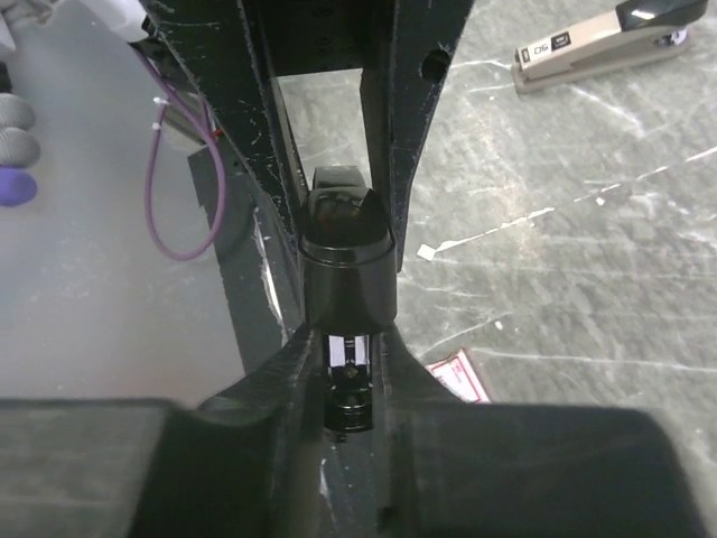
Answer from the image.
Where along the depth axis is the point at x=123, y=207, counting from the camera (cm)? Number only. -> 52.4
Depth reading at the point at x=552, y=332 (cm)? Number only. -> 38.5
please estimate depth for the point at x=687, y=240
Answer in cm. Number only. -> 36.8
